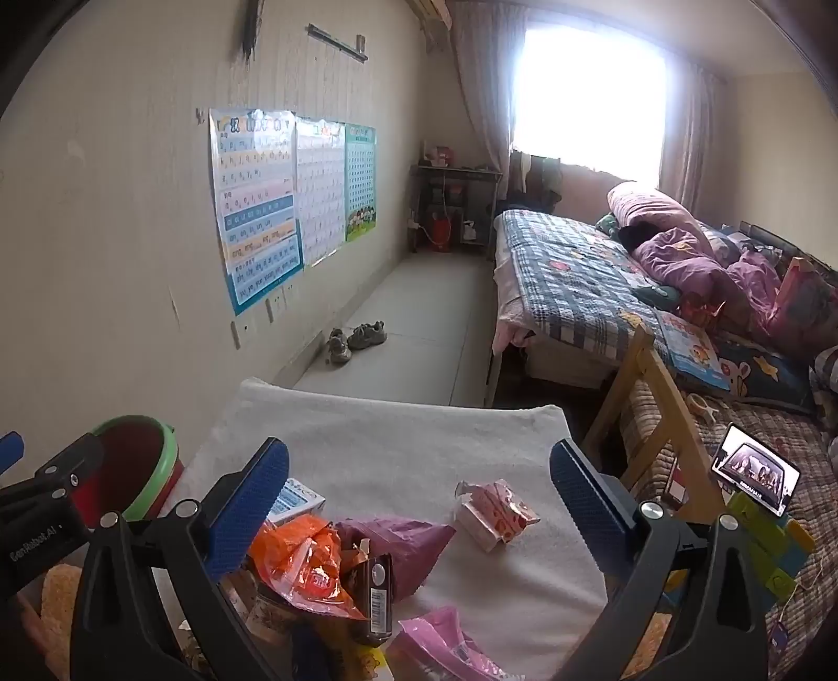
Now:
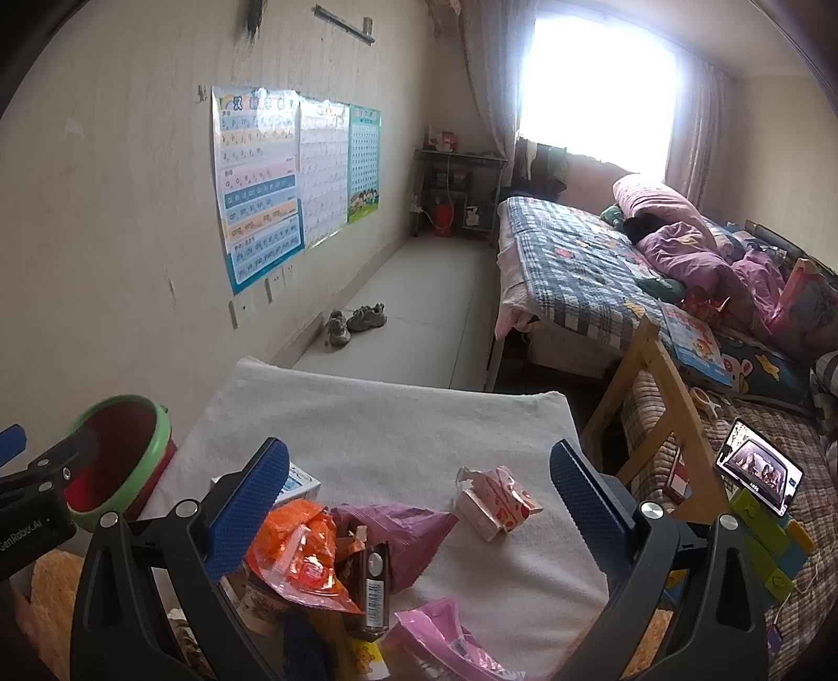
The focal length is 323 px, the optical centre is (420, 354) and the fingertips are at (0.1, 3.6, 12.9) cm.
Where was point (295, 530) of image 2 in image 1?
[302, 544]
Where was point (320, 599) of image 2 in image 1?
[327, 606]
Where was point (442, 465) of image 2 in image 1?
[442, 479]
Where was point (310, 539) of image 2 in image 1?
[316, 551]
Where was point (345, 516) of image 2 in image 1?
[349, 530]
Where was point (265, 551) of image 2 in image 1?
[275, 563]
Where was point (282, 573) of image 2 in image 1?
[291, 584]
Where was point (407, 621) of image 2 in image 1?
[410, 629]
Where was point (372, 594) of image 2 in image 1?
[375, 602]
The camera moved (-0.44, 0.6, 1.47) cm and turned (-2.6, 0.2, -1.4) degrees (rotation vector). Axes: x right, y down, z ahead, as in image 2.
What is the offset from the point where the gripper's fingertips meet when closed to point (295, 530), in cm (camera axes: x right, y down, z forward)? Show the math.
Match in image 1: (302, 544)
Lens distortion: too large to triangulate
Depth: about 18.1 cm
Right of the camera: about -8.4 cm
Down from the camera: about 11.9 cm
Offset = (right, down, depth) - fingertips = (-8.4, 11.9, 18.1) - (0.1, 3.6, 12.9) = (-8.5, 8.3, 5.2) cm
Between the fingers? no
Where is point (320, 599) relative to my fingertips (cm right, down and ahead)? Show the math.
Match in image 1: (327, 606)
Lens distortion: too large to triangulate
Depth: about 14.6 cm
Right of the camera: about -6.0 cm
Down from the camera: about 14.8 cm
Offset = (right, down, depth) - fingertips = (-6.0, 14.8, 14.6) - (0.1, 3.6, 12.9) = (-6.1, 11.2, 1.7) cm
Between the fingers? no
